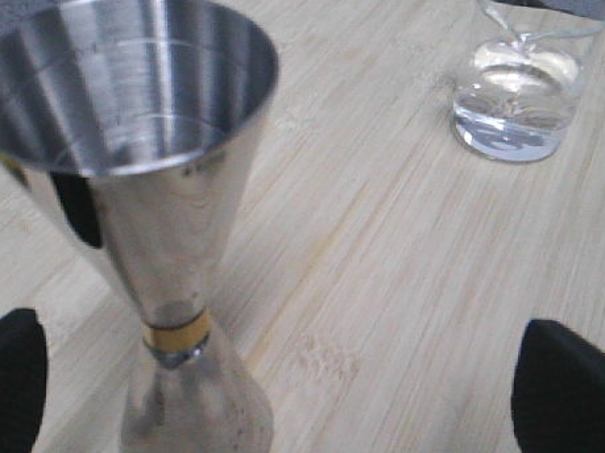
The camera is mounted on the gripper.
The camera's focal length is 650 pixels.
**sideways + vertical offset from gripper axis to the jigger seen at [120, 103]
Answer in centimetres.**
left by 3.0 cm / up by 4.2 cm

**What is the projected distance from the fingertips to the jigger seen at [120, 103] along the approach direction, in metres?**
0.020 m

